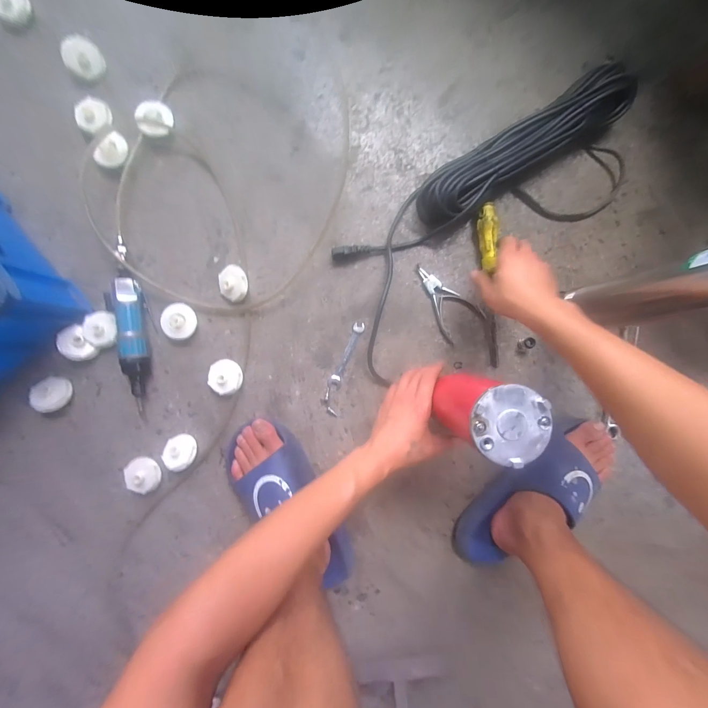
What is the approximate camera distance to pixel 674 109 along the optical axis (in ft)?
1.793

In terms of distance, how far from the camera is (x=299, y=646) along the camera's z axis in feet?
0.812

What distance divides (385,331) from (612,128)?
1.696 ft

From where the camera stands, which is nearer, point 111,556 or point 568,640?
point 568,640

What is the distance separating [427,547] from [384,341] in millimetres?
353

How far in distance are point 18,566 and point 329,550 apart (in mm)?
515

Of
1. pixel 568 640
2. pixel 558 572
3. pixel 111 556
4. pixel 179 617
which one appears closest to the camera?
pixel 179 617

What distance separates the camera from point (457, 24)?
534 millimetres

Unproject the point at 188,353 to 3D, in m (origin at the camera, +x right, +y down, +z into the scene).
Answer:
(-0.275, 0.000, 0.526)

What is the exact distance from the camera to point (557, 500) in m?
0.453

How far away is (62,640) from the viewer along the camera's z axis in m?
0.515

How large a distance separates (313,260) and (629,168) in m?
0.564

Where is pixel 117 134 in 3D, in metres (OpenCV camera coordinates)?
(-0.385, -0.358, 0.516)

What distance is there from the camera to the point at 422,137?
1.766ft

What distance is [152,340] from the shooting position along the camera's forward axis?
1.710ft

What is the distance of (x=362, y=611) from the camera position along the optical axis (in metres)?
0.522

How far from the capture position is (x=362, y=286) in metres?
0.534

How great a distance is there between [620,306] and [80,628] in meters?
0.963

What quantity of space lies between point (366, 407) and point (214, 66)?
0.634 metres

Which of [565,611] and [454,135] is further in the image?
[454,135]

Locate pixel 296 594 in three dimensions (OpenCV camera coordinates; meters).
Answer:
(-0.055, 0.231, 0.304)

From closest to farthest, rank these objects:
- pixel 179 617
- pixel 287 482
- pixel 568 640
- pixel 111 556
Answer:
pixel 179 617
pixel 568 640
pixel 287 482
pixel 111 556

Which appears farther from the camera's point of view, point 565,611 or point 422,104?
point 422,104
